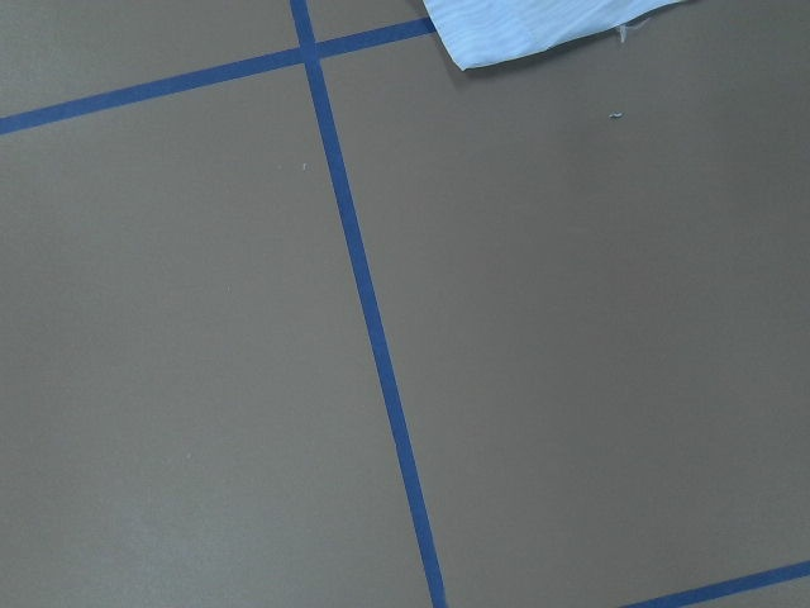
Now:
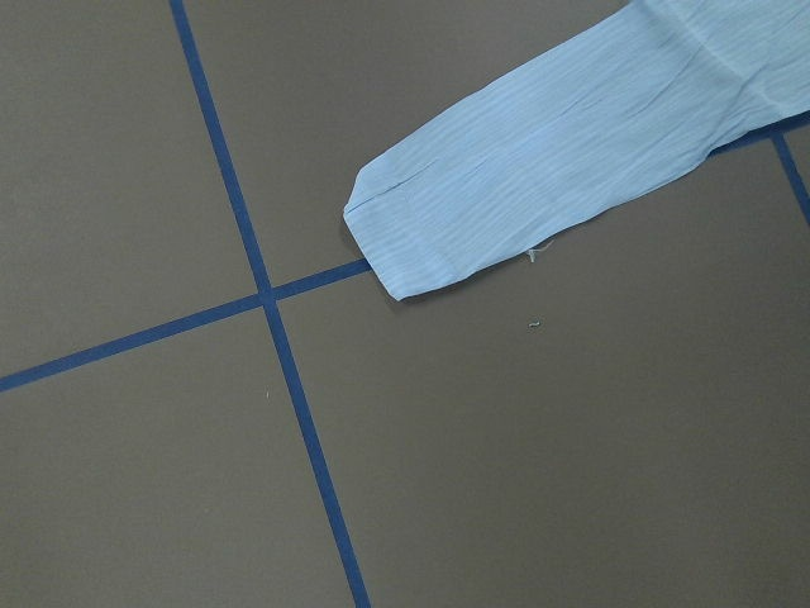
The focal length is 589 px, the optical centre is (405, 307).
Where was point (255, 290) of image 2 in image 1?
[296, 44]
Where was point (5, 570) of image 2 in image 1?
[4, 334]
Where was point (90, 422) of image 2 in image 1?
[101, 179]
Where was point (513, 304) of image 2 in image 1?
[594, 89]
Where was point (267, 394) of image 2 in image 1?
[304, 166]
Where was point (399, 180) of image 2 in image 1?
out of view
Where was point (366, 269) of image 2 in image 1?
[428, 30]
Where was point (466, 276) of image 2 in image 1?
[545, 48]
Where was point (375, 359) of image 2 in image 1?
[429, 137]
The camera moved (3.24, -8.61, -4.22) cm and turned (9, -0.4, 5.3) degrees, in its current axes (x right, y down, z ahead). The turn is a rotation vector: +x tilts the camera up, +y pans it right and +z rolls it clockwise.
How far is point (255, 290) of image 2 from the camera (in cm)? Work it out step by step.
In image 1: (296, 44)
Lens distortion: small
With the camera's turn undone = (296, 44) rotated by (-9, 0.4, -5.3) degrees = (288, 159)
Disparity in y = 159 - 290 = -131 px
Pixels from centre = 159 - 307 = -148 px
Depth = (focal length * move down - pixels from centre * move ahead) / disparity = (589 * (-8.61) - (-148) * (-4.22)) / (-131) = (-5071.29 - 624.56) / (-131) = -5695.85 / (-131) = 43.5 cm
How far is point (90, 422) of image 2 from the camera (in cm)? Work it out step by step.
In image 1: (101, 179)
Lens distortion: small
With the camera's turn undone = (101, 179) rotated by (-9, 0.4, -5.3) degrees = (105, 301)
Disparity in y = 301 - 422 = -121 px
Pixels from centre = 301 - 307 = -6 px
Depth = (focal length * move down - pixels from centre * move ahead) / disparity = (589 * (-8.61) - (-6) * (-4.22)) / (-121) = (-5071.29 - 25.32) / (-121) = -5096.61 / (-121) = 42.1 cm
